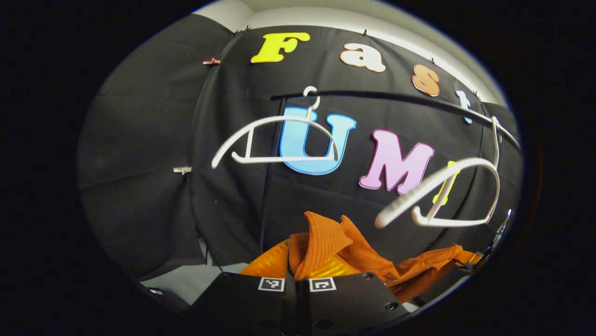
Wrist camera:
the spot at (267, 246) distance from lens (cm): 80.4
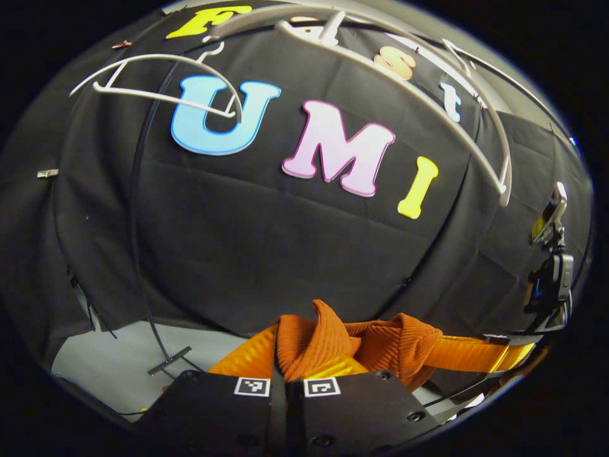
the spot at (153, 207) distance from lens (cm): 50.9
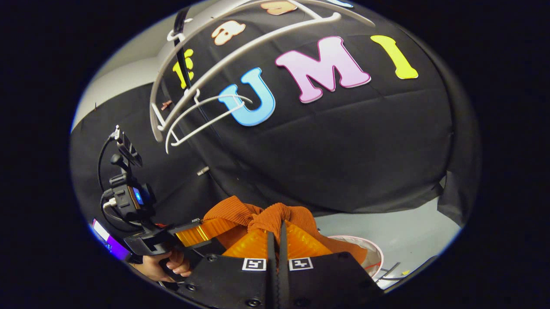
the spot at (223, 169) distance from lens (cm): 97.7
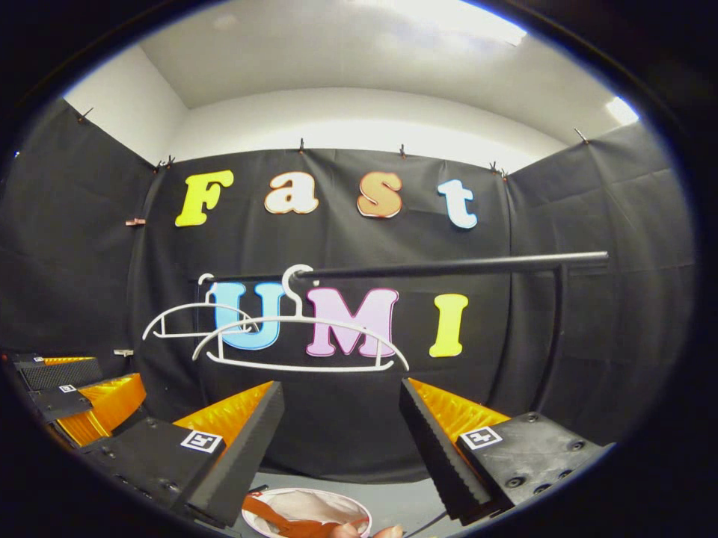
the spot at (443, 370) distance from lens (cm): 84.9
